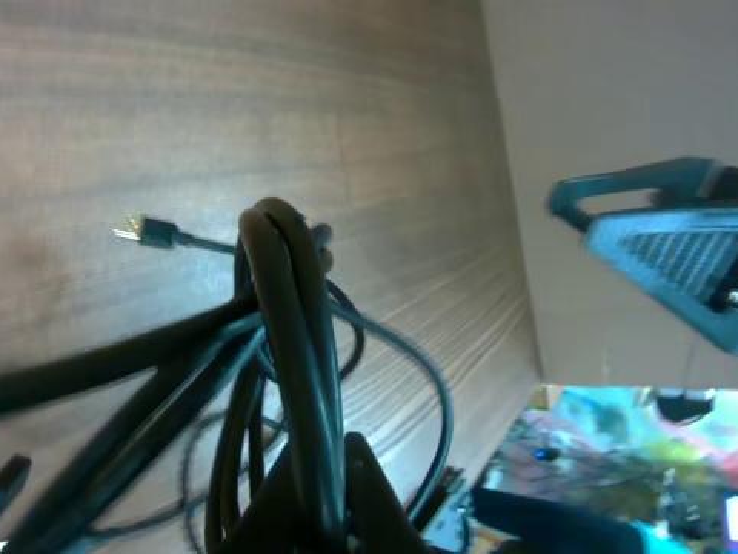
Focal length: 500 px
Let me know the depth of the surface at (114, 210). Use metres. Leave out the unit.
0.305

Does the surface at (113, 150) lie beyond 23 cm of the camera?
yep

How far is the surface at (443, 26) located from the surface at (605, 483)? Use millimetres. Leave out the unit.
2358

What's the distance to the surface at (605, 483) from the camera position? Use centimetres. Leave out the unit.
239.7

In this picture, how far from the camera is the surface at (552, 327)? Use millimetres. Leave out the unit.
929

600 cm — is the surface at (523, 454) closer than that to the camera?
yep

